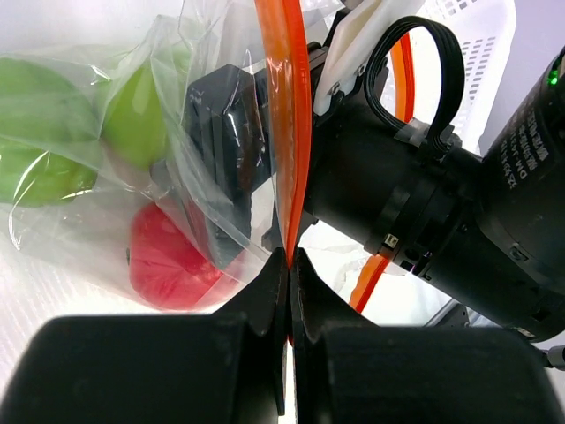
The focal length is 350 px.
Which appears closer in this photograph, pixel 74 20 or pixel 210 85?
pixel 210 85

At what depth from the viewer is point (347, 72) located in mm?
121

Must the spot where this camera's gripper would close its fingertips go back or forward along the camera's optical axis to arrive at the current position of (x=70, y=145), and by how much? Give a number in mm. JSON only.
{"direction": "forward", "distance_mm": 67}

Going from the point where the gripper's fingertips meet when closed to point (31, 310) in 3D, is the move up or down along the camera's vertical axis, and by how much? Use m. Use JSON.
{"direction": "down", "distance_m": 0.042}

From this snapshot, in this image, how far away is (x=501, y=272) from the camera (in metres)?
0.120

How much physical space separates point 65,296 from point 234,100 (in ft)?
0.640

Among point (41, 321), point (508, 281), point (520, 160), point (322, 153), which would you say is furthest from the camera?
point (41, 321)

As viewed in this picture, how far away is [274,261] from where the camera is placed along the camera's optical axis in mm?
127

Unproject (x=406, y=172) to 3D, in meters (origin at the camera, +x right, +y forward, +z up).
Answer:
(0.045, 0.131, 0.015)

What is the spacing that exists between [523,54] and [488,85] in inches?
9.14

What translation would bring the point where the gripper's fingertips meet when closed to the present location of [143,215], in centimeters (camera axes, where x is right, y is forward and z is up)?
(-10.2, 9.2, 1.7)

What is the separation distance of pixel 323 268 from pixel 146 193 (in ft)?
0.642

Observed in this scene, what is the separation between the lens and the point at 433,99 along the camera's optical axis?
408mm

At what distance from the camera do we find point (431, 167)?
12.9cm

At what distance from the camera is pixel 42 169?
20.9cm

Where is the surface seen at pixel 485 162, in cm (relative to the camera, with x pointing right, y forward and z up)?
(6.8, 11.6, 1.7)

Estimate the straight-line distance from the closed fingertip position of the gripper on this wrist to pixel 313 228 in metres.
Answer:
0.206

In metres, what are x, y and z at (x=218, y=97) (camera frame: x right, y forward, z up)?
(-0.022, 0.109, 0.036)

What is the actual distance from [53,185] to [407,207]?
21.0 cm

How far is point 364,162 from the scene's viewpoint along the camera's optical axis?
0.448ft

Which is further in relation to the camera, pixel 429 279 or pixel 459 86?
pixel 429 279

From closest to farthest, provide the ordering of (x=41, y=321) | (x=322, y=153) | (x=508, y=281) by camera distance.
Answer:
(x=508, y=281), (x=322, y=153), (x=41, y=321)

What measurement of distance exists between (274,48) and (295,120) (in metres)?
0.022

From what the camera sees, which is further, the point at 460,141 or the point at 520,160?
the point at 460,141

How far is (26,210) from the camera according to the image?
0.687ft

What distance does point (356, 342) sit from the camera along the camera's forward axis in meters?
0.033
